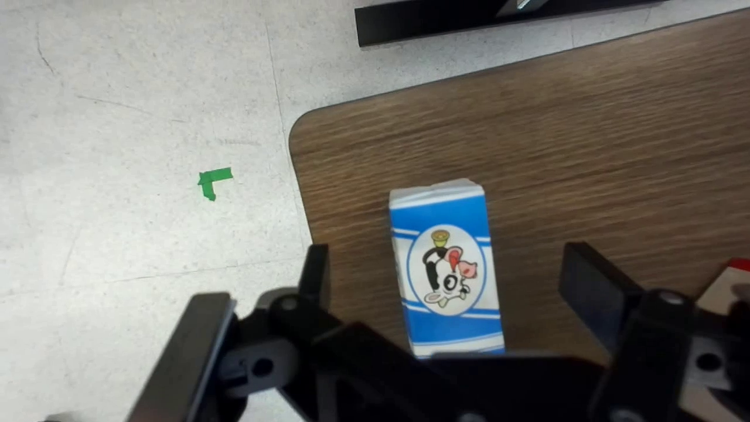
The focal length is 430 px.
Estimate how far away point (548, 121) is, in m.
0.200
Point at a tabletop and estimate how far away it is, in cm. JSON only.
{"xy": [585, 146], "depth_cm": 20.1}
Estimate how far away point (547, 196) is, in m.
0.206
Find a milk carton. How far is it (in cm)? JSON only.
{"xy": [449, 267], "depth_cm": 16.9}
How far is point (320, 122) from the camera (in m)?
0.205
